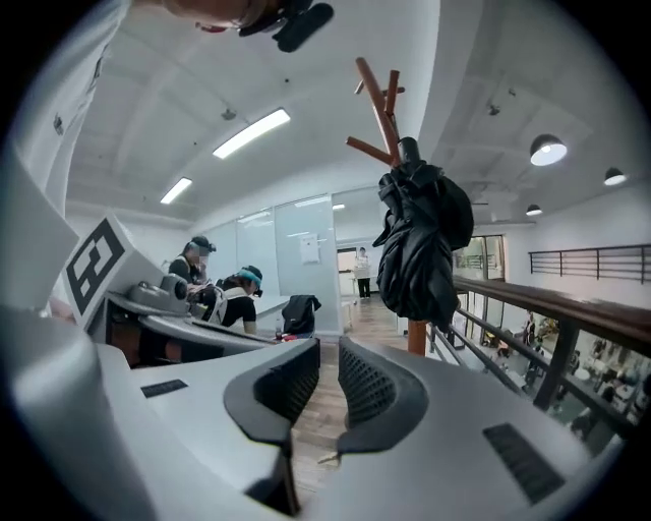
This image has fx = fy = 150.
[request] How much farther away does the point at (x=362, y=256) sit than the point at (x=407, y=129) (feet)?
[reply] 10.0
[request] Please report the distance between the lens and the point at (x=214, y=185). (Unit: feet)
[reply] 10.2
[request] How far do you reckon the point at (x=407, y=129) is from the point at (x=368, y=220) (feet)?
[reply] 8.6
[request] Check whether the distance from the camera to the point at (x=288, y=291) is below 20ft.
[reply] yep
